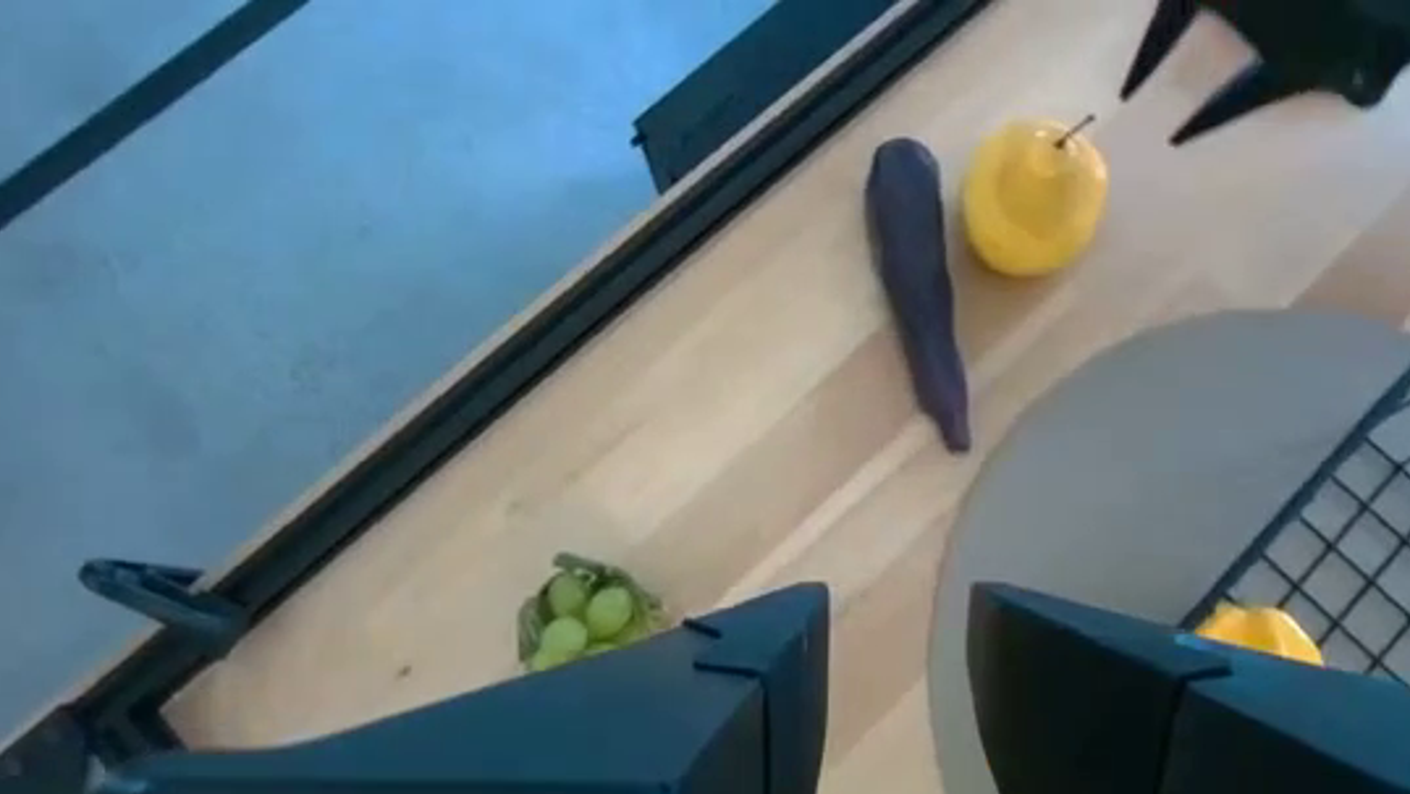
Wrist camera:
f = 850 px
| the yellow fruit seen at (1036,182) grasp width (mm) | 68 |
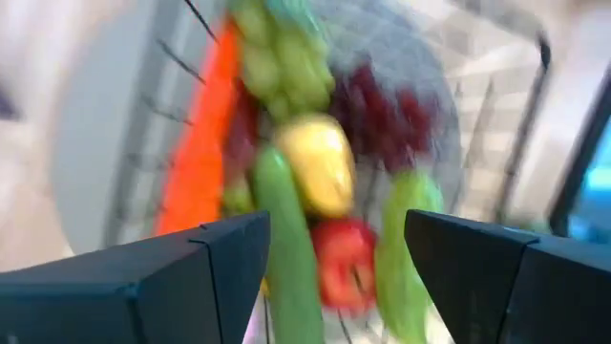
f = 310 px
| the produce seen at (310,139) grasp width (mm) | 46 |
